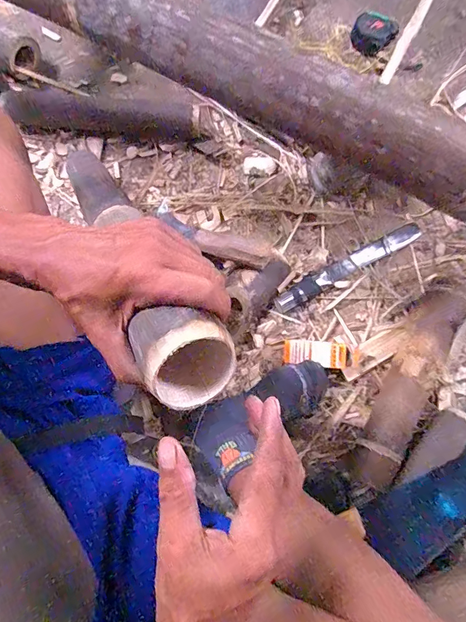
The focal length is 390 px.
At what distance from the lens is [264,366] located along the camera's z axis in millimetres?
670

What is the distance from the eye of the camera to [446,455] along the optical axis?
588mm

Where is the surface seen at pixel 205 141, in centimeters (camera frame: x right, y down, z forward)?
(-5.2, -32.1, 73.9)

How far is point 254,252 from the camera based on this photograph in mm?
619

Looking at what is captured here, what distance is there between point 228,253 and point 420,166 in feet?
1.035

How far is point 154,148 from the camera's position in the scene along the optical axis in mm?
735

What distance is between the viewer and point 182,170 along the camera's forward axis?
2.403 ft

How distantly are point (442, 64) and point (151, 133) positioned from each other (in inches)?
24.58

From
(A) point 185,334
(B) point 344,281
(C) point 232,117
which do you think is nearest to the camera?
(A) point 185,334

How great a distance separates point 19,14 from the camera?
716mm

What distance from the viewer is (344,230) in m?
0.720

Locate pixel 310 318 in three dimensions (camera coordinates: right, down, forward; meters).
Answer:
(0.134, 0.012, 0.685)

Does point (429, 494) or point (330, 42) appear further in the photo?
point (330, 42)

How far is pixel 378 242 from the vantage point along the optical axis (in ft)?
2.394

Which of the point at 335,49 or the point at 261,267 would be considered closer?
the point at 261,267

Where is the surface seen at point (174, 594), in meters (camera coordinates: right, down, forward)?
(-0.034, 0.164, 0.226)

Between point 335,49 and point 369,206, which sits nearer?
point 369,206

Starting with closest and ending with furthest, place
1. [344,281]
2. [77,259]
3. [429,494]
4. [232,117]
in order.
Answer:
[77,259], [429,494], [344,281], [232,117]

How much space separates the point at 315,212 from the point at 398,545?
21.00 inches

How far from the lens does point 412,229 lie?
74.1cm

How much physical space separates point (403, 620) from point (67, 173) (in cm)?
78.0

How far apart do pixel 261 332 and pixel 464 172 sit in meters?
0.382

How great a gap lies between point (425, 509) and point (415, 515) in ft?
0.052
